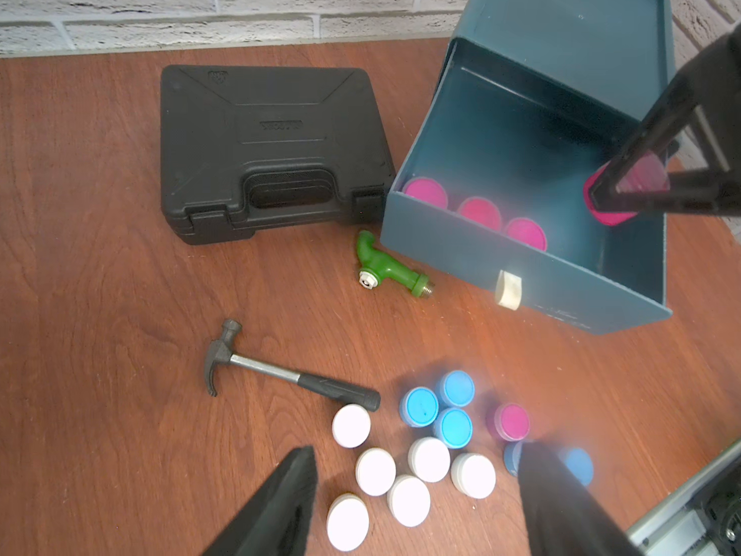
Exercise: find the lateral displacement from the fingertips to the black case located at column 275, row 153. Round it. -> left by 6 inches
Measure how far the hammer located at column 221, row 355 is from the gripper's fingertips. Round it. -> 12 inches
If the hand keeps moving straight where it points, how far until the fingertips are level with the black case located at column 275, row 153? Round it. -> 12 inches
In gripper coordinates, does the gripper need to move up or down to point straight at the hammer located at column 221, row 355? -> down
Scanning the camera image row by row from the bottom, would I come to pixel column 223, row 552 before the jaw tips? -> yes
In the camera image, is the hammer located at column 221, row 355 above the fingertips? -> yes
